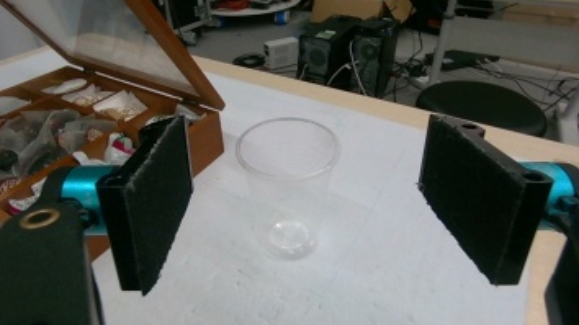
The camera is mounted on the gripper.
Prompt: If the lid gets towed away from the middle of the image, which side goes first, left or right?
Response: left

Prompt: Which side of the image centre is crowded by the lid, left or right?
Response: left

Prompt: If a horizontal line swept down the image from its top edge, which would it touch first, the cup or the lid?
Response: the lid

